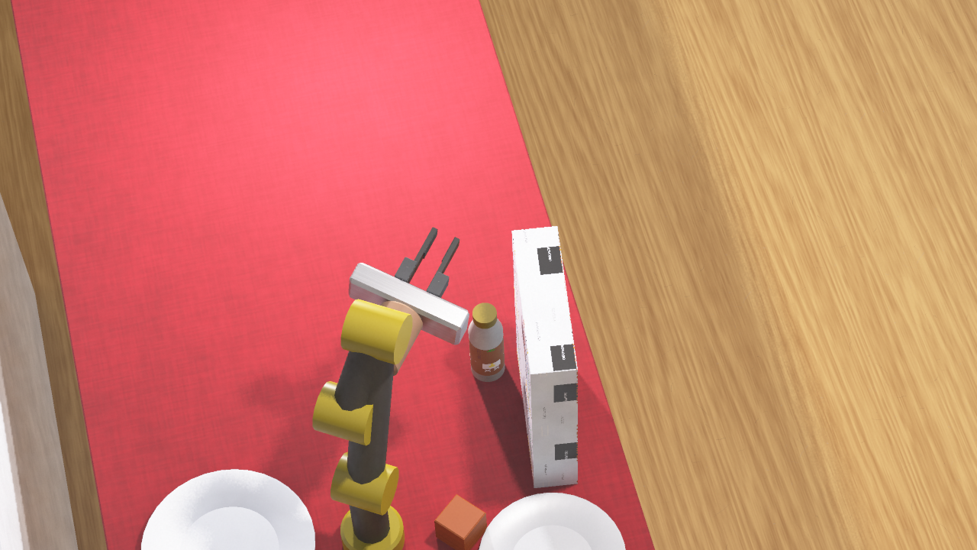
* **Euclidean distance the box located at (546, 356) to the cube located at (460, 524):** 27cm
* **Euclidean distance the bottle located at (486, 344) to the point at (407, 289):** 21cm
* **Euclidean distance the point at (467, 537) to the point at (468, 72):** 74cm
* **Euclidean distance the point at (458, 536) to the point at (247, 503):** 27cm
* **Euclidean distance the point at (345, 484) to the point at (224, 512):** 24cm
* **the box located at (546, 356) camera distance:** 273cm
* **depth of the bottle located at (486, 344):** 296cm
